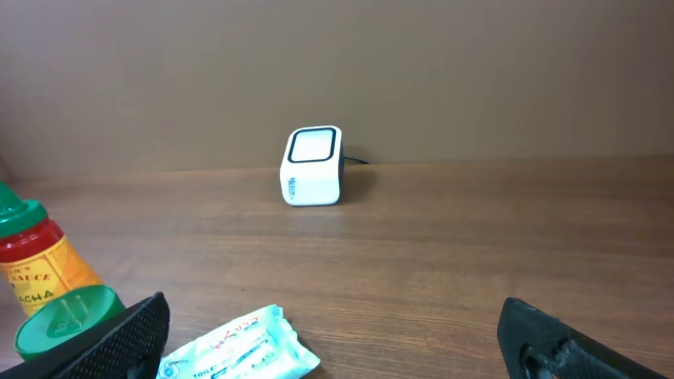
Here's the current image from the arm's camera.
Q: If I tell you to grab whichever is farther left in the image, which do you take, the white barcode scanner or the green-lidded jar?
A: the green-lidded jar
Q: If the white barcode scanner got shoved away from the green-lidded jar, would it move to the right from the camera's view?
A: yes
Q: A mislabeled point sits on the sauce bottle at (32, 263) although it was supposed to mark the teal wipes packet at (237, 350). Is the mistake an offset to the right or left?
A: left
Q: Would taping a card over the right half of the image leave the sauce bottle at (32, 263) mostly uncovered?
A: yes
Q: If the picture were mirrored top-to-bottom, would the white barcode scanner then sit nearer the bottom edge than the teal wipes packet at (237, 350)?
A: yes
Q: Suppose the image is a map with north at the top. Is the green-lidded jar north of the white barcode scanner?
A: no
